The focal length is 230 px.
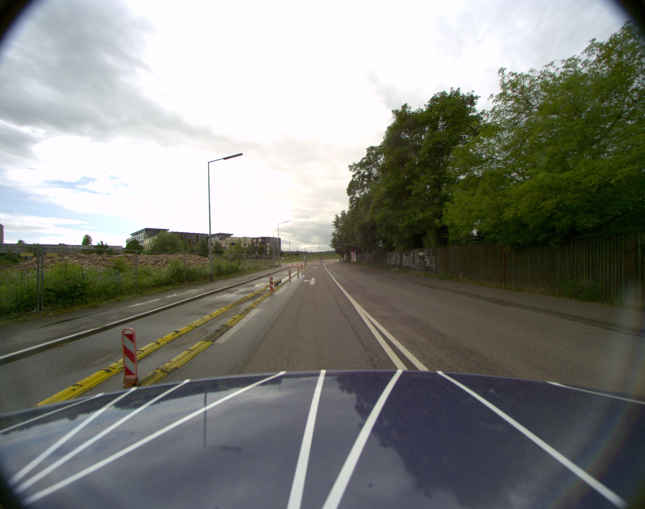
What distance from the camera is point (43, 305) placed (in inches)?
260

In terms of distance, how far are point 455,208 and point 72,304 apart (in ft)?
50.4

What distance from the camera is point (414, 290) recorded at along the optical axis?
11.4 m

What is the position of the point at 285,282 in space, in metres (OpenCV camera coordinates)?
(-2.57, 1.73, 15.11)

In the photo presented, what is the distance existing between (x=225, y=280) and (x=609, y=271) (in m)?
19.6

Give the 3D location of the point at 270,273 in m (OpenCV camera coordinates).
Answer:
(-5.82, 1.82, 24.70)

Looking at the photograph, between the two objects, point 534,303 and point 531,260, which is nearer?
point 534,303

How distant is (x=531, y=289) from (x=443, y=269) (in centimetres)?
559

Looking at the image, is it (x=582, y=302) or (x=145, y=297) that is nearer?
(x=582, y=302)

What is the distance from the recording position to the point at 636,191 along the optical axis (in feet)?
20.3

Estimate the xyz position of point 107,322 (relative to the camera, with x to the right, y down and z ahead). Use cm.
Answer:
(-602, 182, 630)

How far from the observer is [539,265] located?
885 centimetres

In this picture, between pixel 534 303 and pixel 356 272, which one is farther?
pixel 356 272

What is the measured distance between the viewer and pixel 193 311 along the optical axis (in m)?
7.74

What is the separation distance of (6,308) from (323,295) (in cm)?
941

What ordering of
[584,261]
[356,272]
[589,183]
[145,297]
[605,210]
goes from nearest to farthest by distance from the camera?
[589,183] < [605,210] < [584,261] < [145,297] < [356,272]

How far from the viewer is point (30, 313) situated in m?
6.63

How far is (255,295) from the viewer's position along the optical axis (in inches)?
409

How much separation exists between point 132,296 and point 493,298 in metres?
14.6

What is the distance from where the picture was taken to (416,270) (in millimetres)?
17899

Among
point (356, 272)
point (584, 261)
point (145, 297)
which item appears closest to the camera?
point (584, 261)

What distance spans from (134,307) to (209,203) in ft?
30.6

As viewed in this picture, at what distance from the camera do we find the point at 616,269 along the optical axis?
6699 mm
